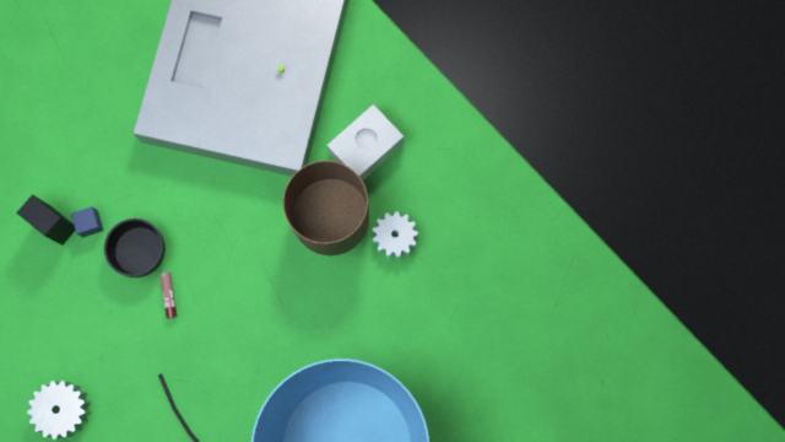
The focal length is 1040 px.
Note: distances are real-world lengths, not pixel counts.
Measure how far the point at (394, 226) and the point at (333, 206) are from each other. about 6.5 cm
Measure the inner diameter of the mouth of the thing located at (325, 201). about 7.6 cm
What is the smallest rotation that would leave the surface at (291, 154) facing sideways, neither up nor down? about 90°
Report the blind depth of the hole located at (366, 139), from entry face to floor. about 0.5 cm
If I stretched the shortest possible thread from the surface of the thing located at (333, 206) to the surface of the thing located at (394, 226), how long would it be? about 0.6 cm
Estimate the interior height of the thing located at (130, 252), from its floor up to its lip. about 2.3 cm
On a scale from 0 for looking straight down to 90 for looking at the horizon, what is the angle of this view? about 11°
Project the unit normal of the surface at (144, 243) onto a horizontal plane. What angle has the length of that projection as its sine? about 0°
